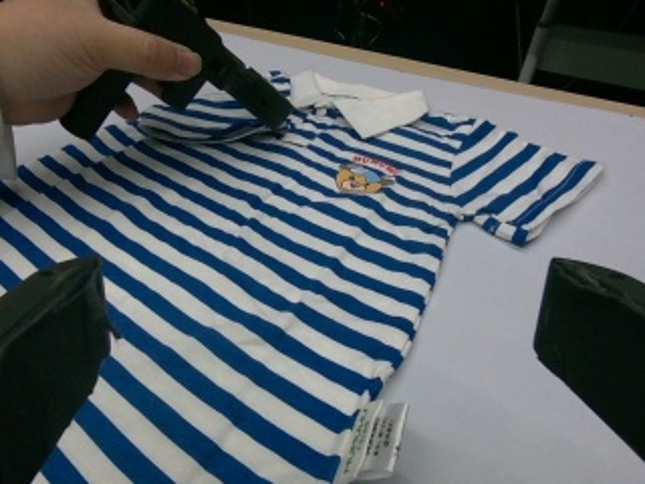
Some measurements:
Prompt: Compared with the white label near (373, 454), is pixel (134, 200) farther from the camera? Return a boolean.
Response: True

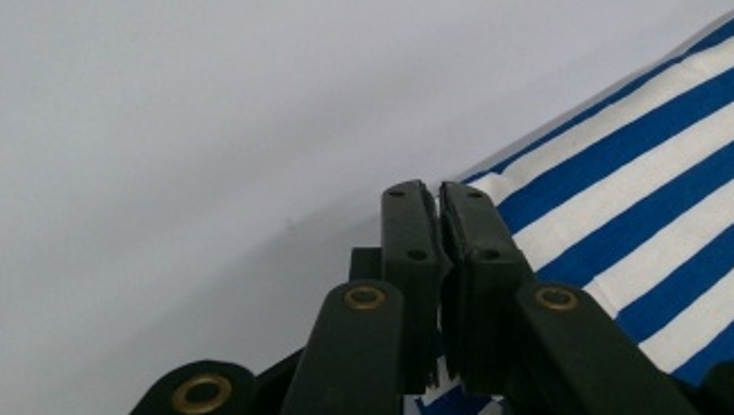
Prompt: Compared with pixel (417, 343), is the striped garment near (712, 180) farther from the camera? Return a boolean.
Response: True

